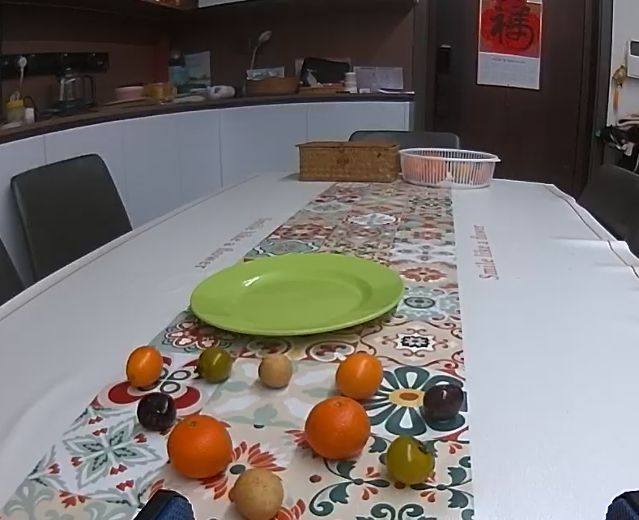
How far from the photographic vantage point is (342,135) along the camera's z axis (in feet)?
7.42

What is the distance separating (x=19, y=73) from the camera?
5.008 ft

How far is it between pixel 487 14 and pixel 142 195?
6.364 feet

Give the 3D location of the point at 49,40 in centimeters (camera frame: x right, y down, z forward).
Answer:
(-110.3, -91.4, 166.2)

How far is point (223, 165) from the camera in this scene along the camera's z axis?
2405 mm

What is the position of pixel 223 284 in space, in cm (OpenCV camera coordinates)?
(-10.8, 2.5, 55.7)

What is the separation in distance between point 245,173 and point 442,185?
137.1 cm

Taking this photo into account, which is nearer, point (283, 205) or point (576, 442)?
point (576, 442)

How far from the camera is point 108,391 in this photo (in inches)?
15.03

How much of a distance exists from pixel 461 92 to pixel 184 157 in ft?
4.80

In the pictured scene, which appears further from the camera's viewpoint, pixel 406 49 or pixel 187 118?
pixel 406 49

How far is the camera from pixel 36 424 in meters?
0.34

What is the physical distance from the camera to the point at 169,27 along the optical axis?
8.127 feet

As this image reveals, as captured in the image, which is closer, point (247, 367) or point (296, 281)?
point (247, 367)

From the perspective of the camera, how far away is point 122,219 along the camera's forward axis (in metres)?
1.44

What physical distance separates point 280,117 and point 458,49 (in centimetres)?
101.8

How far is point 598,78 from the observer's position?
2147mm

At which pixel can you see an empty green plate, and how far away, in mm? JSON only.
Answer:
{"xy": [298, 292], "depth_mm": 551}
